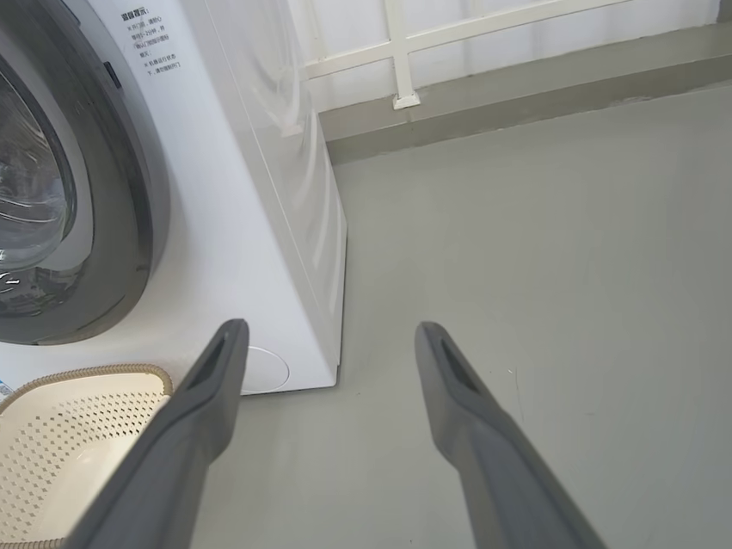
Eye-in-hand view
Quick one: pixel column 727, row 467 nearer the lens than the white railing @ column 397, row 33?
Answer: Yep.
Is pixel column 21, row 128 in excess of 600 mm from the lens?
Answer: Nope.
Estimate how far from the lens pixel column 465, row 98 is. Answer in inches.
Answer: 42.8 in.
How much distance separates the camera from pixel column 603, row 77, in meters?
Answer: 1.000 m.
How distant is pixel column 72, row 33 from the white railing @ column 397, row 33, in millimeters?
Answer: 890 mm.
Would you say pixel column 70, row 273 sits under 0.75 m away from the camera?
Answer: Yep.
